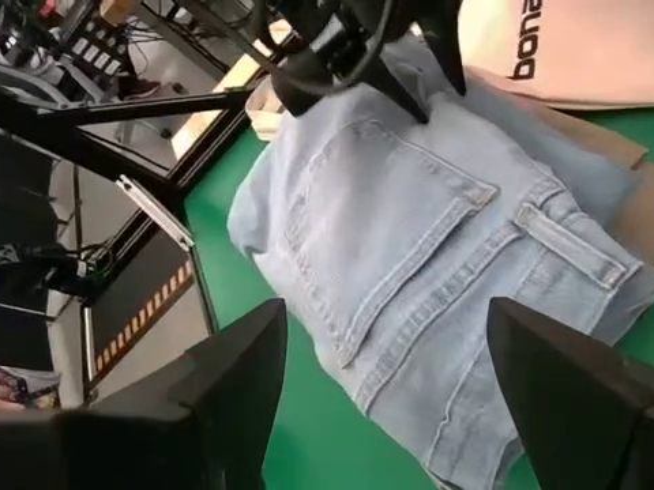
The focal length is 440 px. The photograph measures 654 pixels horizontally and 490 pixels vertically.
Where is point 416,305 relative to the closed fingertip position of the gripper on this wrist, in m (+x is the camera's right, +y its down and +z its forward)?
(0.041, 0.020, 0.176)

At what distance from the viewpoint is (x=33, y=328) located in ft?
10.73

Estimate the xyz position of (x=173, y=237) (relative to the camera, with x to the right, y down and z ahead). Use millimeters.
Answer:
(-249, -12, 738)

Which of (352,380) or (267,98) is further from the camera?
(267,98)

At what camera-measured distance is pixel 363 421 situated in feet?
1.37

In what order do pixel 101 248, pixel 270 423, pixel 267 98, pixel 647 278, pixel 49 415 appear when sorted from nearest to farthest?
pixel 49 415, pixel 270 423, pixel 647 278, pixel 267 98, pixel 101 248

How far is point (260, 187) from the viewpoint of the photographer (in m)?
0.45

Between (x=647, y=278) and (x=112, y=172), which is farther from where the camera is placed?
(x=112, y=172)

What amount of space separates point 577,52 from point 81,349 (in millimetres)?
3260

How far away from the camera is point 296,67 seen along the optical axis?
1.017ft

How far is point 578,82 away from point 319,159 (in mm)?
248

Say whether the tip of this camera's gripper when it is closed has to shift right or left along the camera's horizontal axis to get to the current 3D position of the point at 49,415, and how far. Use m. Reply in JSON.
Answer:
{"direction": "left", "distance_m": 0.039}

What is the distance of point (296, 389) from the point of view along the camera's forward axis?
0.48 metres

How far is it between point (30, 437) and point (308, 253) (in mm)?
332

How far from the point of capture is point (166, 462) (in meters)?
0.05

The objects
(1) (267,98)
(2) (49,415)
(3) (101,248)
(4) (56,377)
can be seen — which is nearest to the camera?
(2) (49,415)

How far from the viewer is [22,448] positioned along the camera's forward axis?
0.04 metres

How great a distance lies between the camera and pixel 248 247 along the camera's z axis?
0.45 meters

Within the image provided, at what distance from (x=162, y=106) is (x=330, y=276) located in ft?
1.57

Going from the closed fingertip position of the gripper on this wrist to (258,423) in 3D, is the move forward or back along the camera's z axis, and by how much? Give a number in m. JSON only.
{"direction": "back", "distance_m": 0.025}

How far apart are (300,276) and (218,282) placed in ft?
0.99

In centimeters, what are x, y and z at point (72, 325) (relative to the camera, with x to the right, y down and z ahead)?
(-175.6, 56.3, 314.9)

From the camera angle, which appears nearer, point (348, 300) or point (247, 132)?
point (348, 300)

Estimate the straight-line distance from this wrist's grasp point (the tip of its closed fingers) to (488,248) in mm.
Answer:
194

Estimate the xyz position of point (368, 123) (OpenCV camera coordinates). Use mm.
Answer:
(35, -100, 363)

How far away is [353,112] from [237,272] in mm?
323

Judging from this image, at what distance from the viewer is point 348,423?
0.43m
